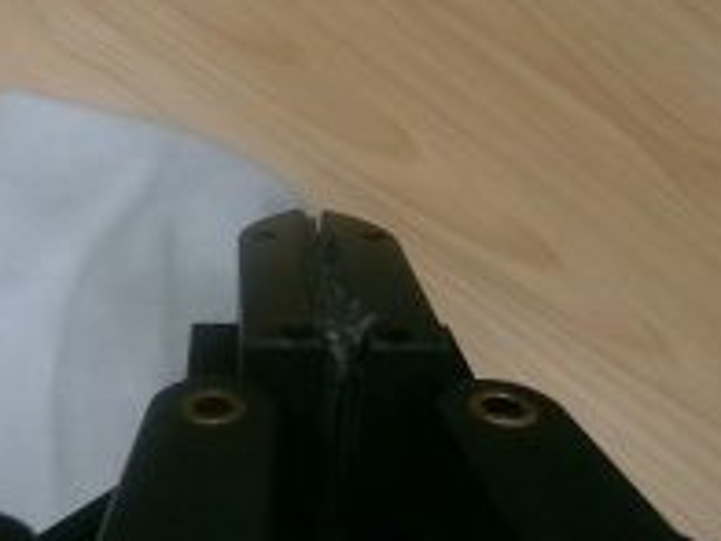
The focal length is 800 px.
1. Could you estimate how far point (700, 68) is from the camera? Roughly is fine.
27cm
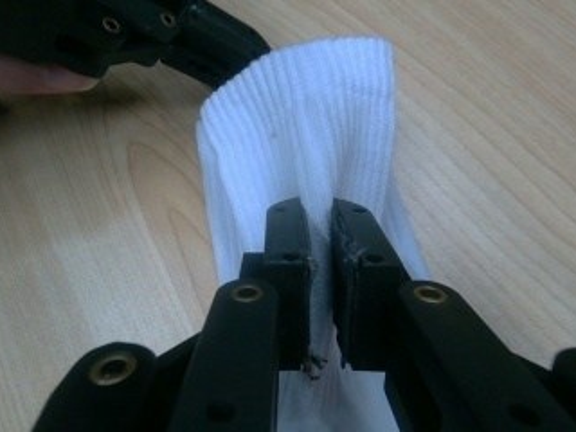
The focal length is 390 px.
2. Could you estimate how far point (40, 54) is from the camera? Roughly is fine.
12cm
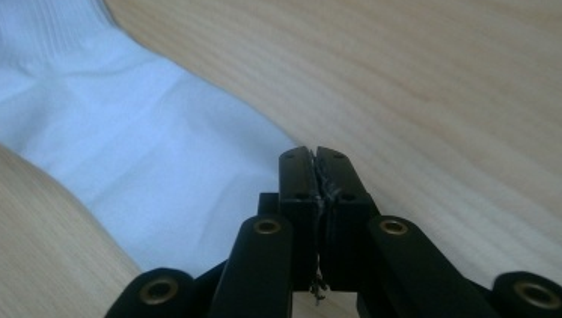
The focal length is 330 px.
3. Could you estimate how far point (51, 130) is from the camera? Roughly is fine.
18cm
